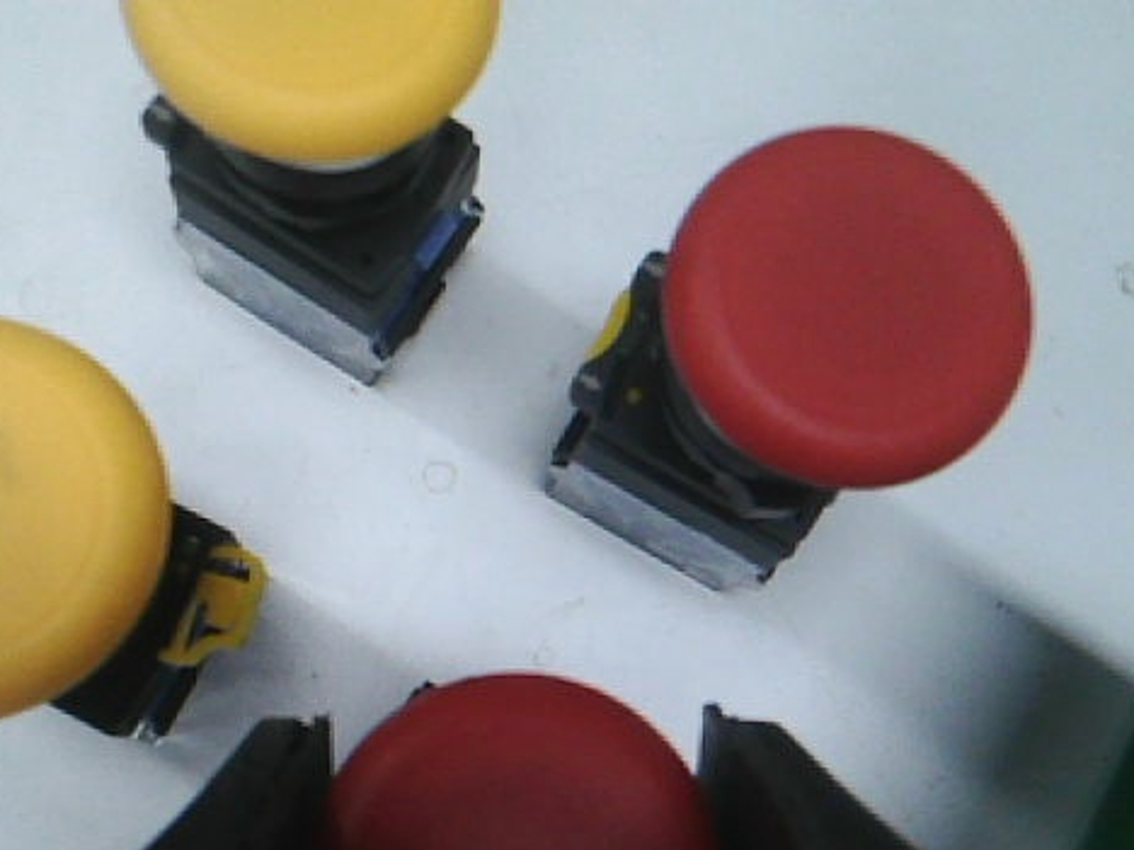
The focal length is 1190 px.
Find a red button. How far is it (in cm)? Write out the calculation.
Pixel: (849, 279)
Edge pixels: (665, 307), (1028, 307)
Size in the image = 1028 − 665 = 363 px
Actual size ≈ 3.8 cm
Depth = focal length × actual size / size in the image = 1190 × 3.8 / 363 = 12.5 cm
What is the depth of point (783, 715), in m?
0.190
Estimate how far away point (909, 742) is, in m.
0.191
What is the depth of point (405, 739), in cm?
10.9
